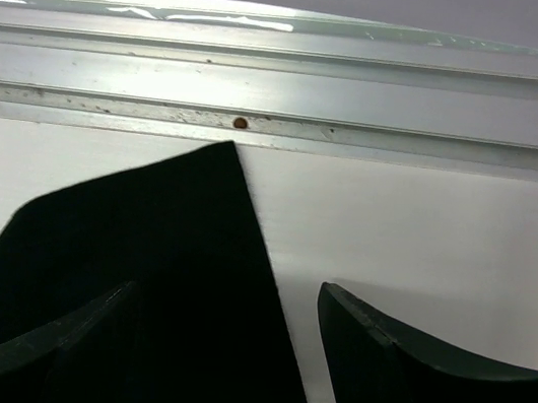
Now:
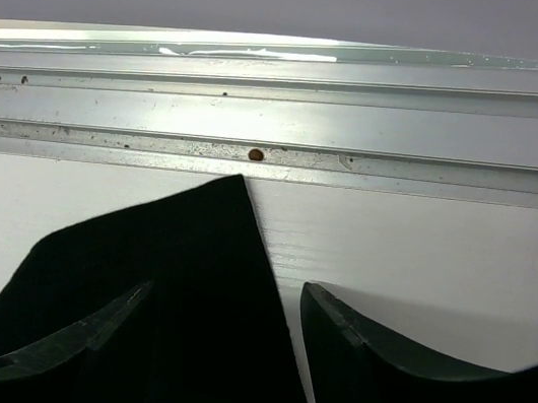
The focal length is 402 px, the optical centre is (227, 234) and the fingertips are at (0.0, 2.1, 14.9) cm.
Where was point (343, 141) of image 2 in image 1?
[326, 112]
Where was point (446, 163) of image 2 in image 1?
[417, 136]
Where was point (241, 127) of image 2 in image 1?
[225, 95]
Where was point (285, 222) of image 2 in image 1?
[275, 188]
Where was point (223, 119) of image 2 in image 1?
[208, 86]
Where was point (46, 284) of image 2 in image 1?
[31, 251]
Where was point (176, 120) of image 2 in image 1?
[159, 85]
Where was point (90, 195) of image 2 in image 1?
[74, 159]
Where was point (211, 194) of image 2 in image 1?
[202, 160]
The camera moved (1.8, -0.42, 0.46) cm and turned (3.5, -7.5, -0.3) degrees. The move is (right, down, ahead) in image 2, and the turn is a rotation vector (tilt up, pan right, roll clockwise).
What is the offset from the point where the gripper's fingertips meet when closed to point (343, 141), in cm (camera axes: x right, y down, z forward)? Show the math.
Match in image 1: (326, 112)
Lens distortion: small
With the camera's turn undone = (326, 112) rotated by (-3.5, 7.5, 0.3) degrees = (382, 135)
Disparity in x = 382 - 343 = 39 px
Pixels from centre = 382 - 227 = 155 px
Depth = (focal length · move right - pixels from centre · move ahead) / disparity = (402 · 1.8 - 155 · 0.46) / 39 = (723.6 - 71.3) / 39 = 652.3 / 39 = 16.7 cm
Right of the camera = (x - centre x) · depth / focal length = (343 - 227) · 16.7 / 402 = 4.8 cm
Down from the camera = (y - centre y) · depth / focal length = (141 - 234) · 16.7 / 402 = -3.9 cm
From the fingertips = (right, down, depth) - fingertips = (4.8, -3.9, 16.7) - (0.0, 2.1, 14.9) = (4.8, -6.0, 1.8) cm
Between the fingers? no
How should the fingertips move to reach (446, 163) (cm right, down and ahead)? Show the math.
Match in image 1: (417, 136)
Lens distortion: small
With the camera's turn undone = (417, 136) rotated by (-3.5, 7.5, 0.3) degrees = (483, 157)
Disparity in x = 483 - 446 = 37 px
Pixels from centre = 483 - 227 = 256 px
Depth = (focal length · move right - pixels from centre · move ahead) / disparity = (402 · 1.8 - 256 · 0.46) / 37 = (723.6 - 117.76) / 37 = 605.84 / 37 = 16.4 cm
Right of the camera = (x - centre x) · depth / focal length = (446 - 227) · 16.4 / 402 = 8.9 cm
Down from the camera = (y - centre y) · depth / focal length = (163 - 234) · 16.4 / 402 = -2.9 cm
From the fingertips = (right, down, depth) - fingertips = (8.9, -2.9, 16.4) - (0.0, 2.1, 14.9) = (8.9, -5.0, 1.5) cm
Between the fingers? no
